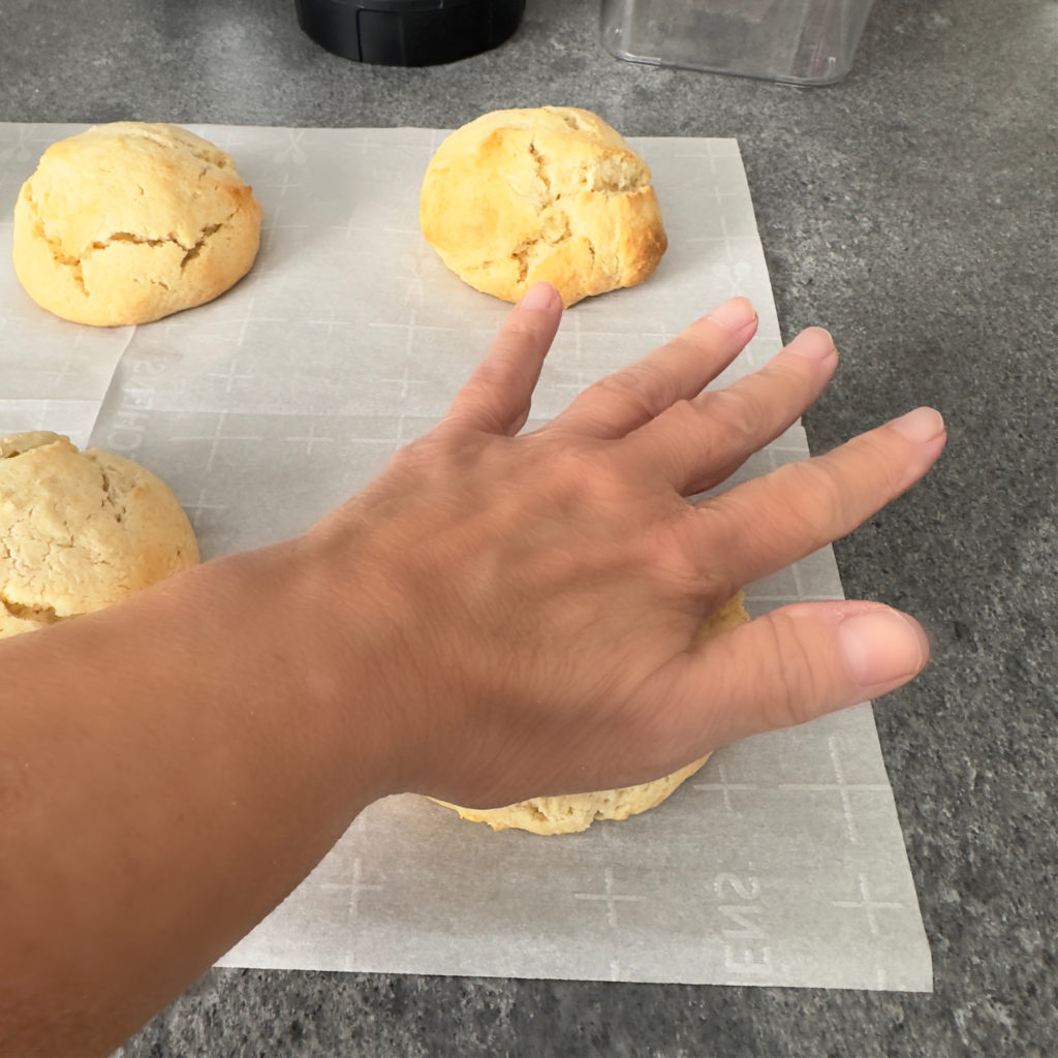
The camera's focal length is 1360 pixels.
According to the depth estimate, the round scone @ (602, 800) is 381 mm from the camera.
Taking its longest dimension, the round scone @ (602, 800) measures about 93 mm.
